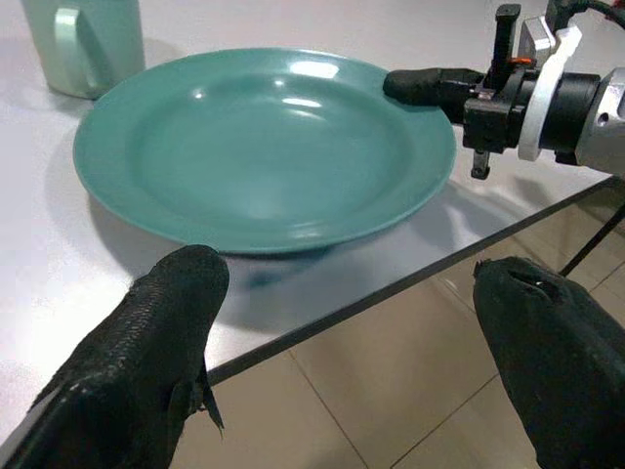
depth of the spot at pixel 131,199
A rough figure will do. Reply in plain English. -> The distance between the lens and the spot at pixel 131,199 is 199 mm.
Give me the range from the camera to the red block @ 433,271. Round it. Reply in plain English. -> I'd need a view that shows the red block, and this one doesn't.
